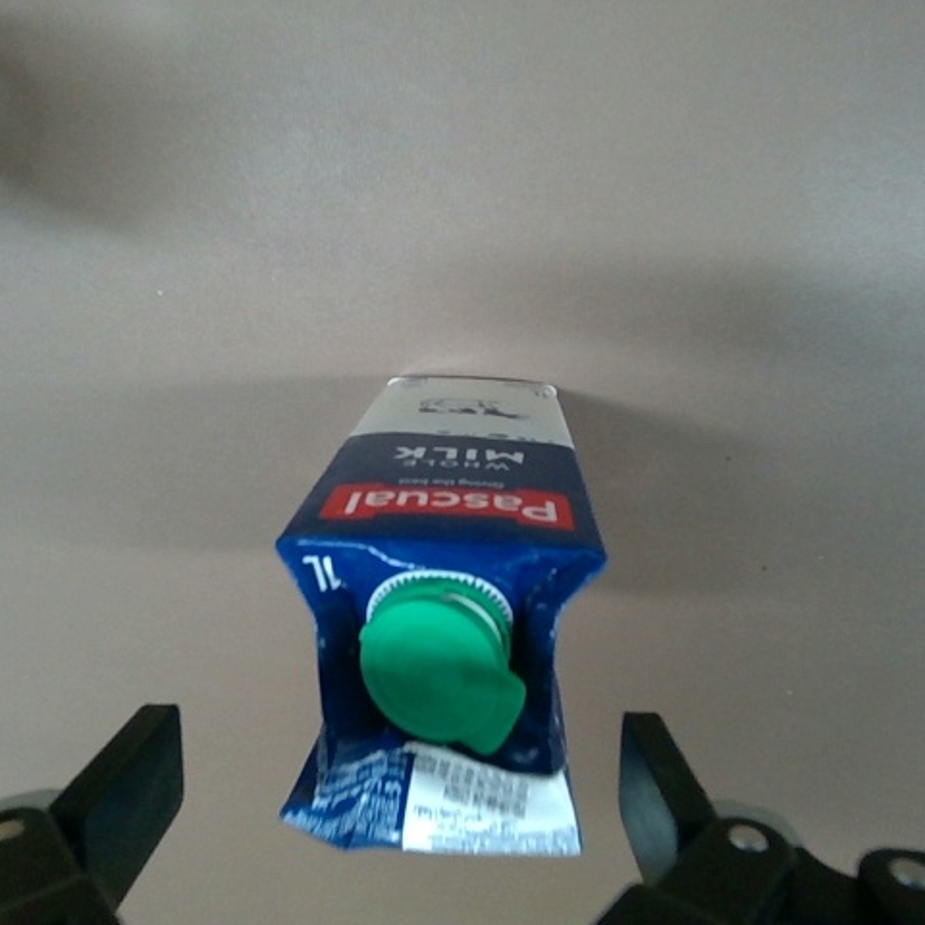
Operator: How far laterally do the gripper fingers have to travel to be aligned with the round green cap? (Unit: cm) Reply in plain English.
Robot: From here, 0.9 cm right.
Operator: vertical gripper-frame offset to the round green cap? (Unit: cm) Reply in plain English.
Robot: It's 2.6 cm up.
